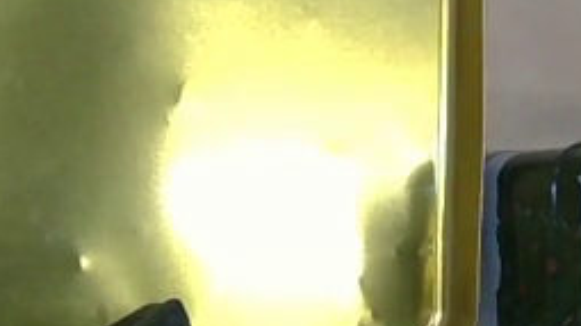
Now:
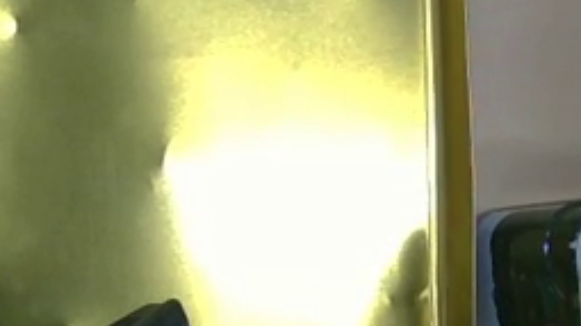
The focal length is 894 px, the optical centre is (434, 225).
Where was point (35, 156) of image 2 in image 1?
[55, 84]
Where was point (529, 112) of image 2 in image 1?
[537, 75]
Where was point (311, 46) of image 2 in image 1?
out of view
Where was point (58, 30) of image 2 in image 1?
out of view
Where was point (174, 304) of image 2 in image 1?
on the gripper
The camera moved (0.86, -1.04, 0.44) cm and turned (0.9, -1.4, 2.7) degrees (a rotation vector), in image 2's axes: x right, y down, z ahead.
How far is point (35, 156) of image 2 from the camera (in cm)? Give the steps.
Same point in image 1: (55, 84)
Lens distortion: small
With the camera's turn undone = (55, 84) rotated by (-0.9, 1.4, -2.7) degrees = (76, 117)
Shift in x = 76 - 35 = 41 px
Pixels from centre = 76 - 434 = -358 px
Depth = (focal length * move right - pixels from centre * move ahead) / shift = (894 * 0.86 - (-358) * 0.44) / 41 = (768.84 - (-157.52)) / 41 = 926.36 / 41 = 22.6 cm
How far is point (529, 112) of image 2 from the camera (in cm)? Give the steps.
Same point in image 1: (537, 75)
Lens distortion: small
With the camera's turn undone = (537, 75) rotated by (-0.9, 1.4, -2.7) degrees = (552, 84)
Shift in y = 84 - 112 = -28 px
Pixels from centre = 84 - 225 = -141 px
Depth = (focal length * move down - pixels from centre * move ahead) / shift = (894 * (-1.04) - (-141) * 0.44) / (-28) = (-929.76 - (-62.04)) / (-28) = -867.72 / (-28) = 31.0 cm
